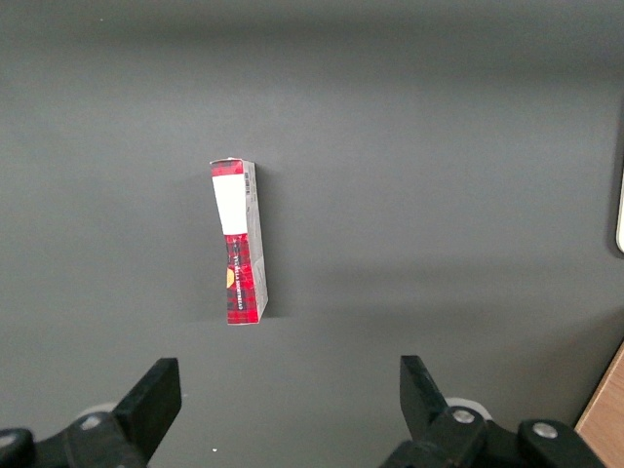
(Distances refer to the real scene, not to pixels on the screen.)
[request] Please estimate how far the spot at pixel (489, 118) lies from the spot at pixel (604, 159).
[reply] roughly 17.3 centimetres
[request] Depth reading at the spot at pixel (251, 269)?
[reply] roughly 49.3 centimetres
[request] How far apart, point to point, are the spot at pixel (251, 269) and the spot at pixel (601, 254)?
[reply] roughly 49.9 centimetres
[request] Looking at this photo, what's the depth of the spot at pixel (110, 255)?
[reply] roughly 53.9 centimetres
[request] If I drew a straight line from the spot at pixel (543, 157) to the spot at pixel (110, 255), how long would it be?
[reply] roughly 62.2 centimetres
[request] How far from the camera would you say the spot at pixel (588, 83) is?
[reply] roughly 49.8 centimetres
